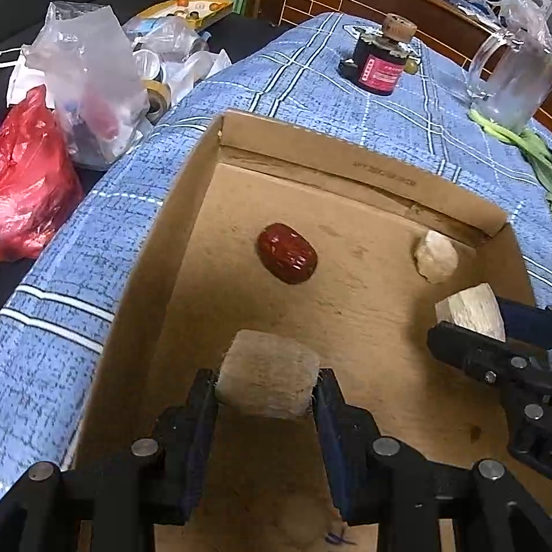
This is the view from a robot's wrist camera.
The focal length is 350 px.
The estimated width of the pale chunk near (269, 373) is 0.030 m.
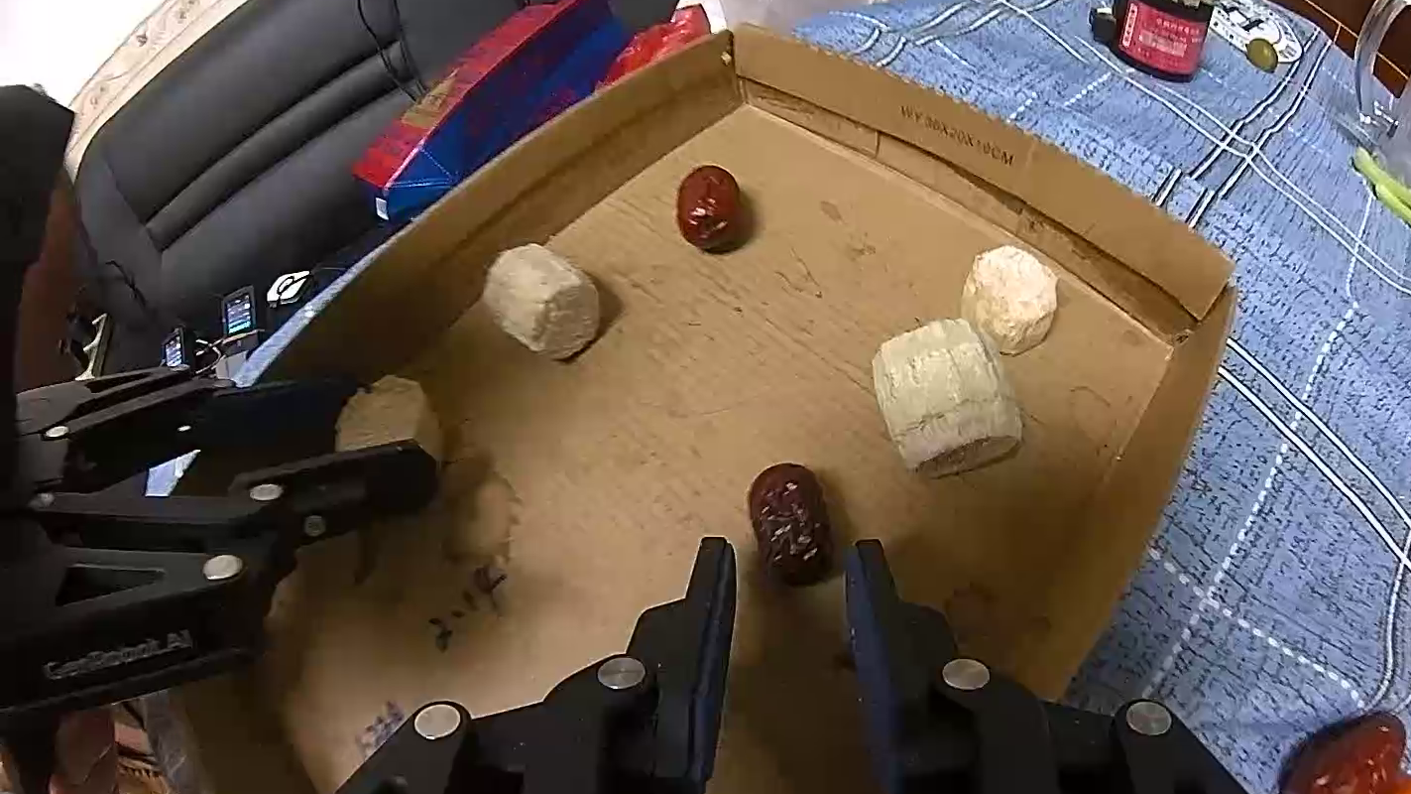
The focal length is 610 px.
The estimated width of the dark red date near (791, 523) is 0.017 m.
